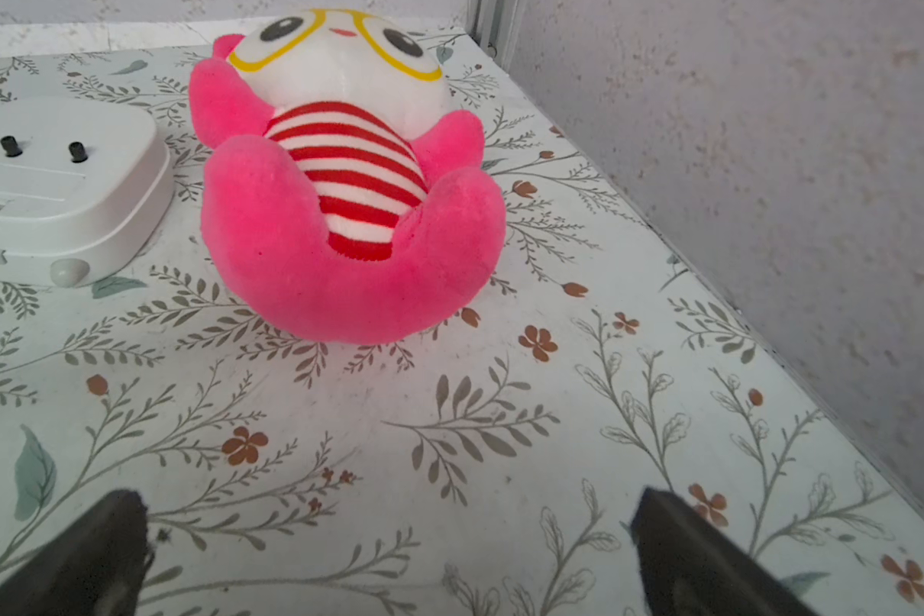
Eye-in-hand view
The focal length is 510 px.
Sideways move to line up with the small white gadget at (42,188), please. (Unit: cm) Around 15.1 centimetres to the left.
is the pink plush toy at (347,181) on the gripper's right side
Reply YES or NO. NO
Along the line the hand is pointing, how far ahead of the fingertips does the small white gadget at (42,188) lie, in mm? 138 millimetres from the fingertips.
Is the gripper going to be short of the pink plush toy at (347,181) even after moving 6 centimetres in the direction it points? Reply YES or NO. YES
